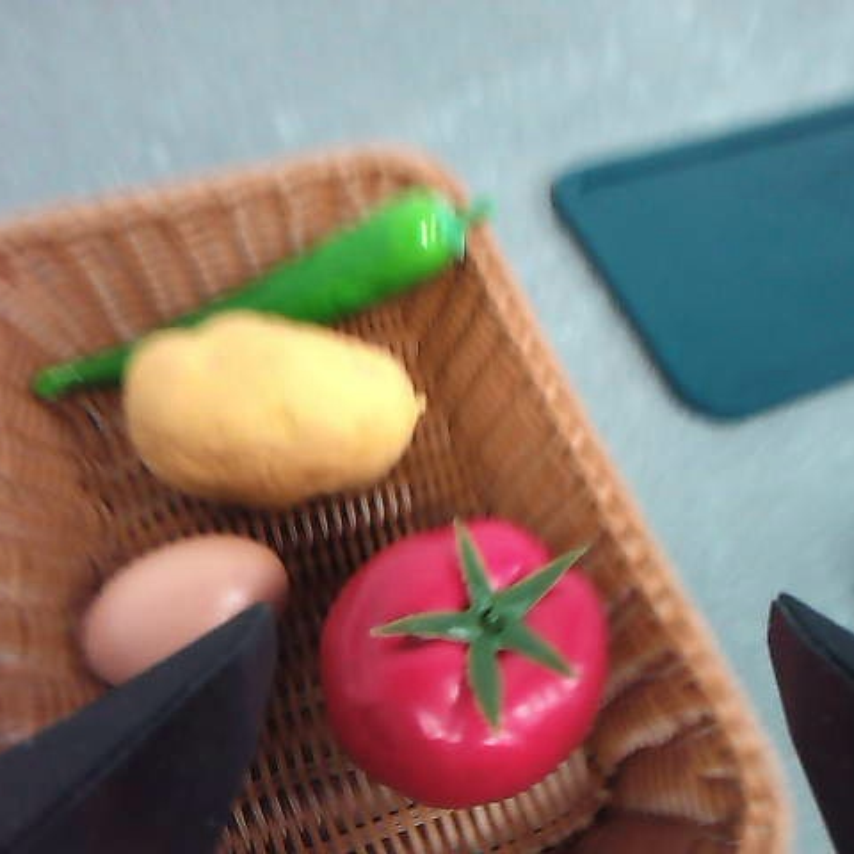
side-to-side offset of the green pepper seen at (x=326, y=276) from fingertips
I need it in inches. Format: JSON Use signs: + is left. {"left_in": 3.0}
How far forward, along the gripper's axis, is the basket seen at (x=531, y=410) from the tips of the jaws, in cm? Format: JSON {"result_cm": 15.7}
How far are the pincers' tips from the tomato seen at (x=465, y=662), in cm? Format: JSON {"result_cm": 9.2}
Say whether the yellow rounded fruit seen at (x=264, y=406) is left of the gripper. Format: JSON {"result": true}
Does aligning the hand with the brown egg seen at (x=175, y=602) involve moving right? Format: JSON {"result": false}
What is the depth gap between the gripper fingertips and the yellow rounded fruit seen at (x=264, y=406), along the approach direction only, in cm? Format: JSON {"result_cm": 13.6}
